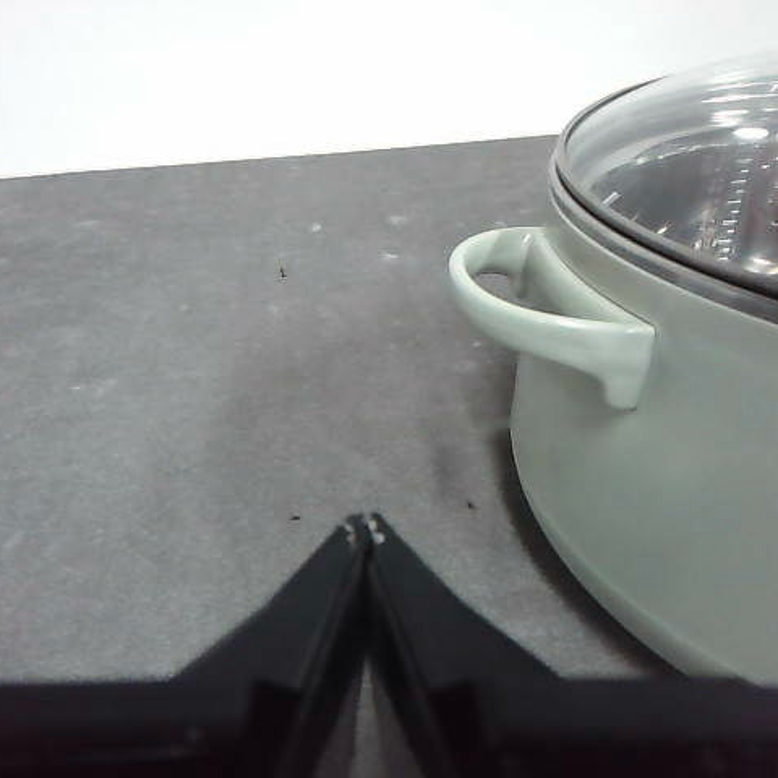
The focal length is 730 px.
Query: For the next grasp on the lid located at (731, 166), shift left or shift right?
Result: right
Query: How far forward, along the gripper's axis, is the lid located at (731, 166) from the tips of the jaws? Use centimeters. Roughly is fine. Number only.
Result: 21
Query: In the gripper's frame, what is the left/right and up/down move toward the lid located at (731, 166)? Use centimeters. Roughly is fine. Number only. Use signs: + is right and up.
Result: [15, 5]
